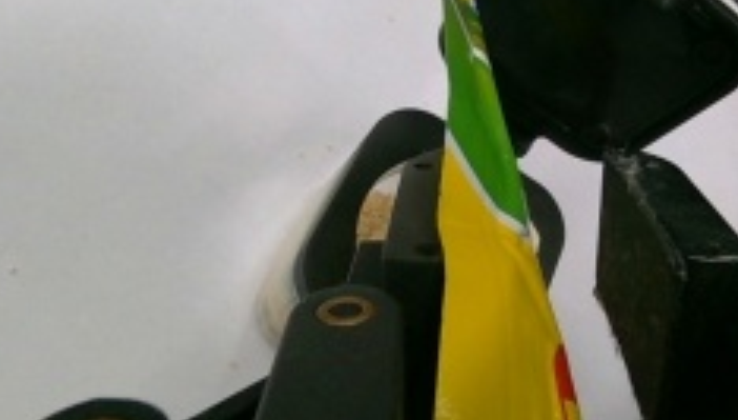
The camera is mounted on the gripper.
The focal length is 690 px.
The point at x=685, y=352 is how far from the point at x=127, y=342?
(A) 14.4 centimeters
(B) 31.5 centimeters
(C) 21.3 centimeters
(C)

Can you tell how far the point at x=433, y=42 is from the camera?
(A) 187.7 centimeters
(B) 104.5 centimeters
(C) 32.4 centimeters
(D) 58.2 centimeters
(C)

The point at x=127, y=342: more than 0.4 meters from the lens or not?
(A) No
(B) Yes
(A)

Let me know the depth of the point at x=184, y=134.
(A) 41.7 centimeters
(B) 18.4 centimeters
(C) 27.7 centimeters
(C)

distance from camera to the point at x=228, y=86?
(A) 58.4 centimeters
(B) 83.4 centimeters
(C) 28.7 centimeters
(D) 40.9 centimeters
(C)

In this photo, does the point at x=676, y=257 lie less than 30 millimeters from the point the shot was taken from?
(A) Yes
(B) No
(B)

